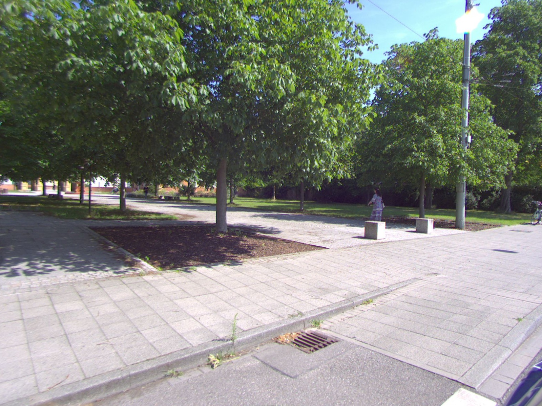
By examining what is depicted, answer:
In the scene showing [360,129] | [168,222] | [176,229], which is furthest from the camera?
[360,129]

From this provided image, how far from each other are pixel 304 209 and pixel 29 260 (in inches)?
710

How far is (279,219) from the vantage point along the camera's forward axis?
14.3 meters

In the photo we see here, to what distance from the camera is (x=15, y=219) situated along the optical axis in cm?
979

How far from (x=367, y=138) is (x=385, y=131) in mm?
2400

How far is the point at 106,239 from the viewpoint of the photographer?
7.86 m

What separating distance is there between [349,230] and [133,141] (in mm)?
7667

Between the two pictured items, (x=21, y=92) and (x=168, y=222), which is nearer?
(x=21, y=92)

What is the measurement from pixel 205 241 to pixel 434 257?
203 inches

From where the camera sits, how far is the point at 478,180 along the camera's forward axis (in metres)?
16.2

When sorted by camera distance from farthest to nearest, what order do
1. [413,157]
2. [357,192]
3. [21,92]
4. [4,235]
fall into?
1. [357,192]
2. [413,157]
3. [4,235]
4. [21,92]

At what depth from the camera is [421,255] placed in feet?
25.3

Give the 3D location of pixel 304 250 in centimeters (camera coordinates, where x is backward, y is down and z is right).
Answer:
(-751, 103, 74)

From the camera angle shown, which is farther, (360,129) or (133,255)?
(360,129)

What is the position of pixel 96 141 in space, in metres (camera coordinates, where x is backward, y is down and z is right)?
(-8.71, -1.52, -4.51)

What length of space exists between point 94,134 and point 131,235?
106 inches

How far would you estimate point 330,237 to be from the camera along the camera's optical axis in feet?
31.8

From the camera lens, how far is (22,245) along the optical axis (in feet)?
21.3

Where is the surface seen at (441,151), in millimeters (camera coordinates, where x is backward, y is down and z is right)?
(-13979, -2074, 7141)

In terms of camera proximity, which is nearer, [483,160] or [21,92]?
[21,92]

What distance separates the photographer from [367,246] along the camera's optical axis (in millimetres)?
8414

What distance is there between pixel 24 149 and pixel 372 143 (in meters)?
16.2

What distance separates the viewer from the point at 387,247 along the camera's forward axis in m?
8.45
